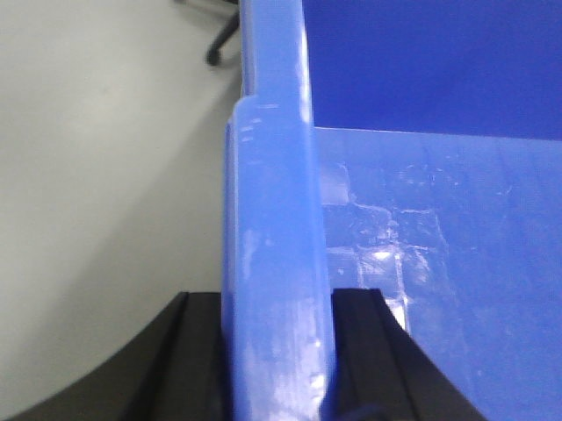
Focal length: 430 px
1. distance from the blue bin near (273, 220) to the spot at (520, 14)? Answer in inches. Roughly is fine.
About 9 inches
2. Please tell me the depth of the spot at (378, 41) as seen from the camera. Answer in inches. Roughly is fine.
About 10 inches
3. Of the two, the spot at (520, 14) and the blue bin near (273, 220), which one is farther back?
The spot at (520, 14)
4. I need to know if the spot at (342, 265) is closer than 15 inches to the camera.
Yes
5. Judging by depth only, is the spot at (327, 356) nearer to the viewer than the spot at (420, 289)?
Yes
6. Where along the depth axis is the spot at (360, 295), counting from the camera? Answer in inches. Roughly is fine.
About 4 inches
7. What's the spatial distance between the spot at (378, 41) and the spot at (327, 356)? Answer in inches. Roughly is fine.
About 8 inches
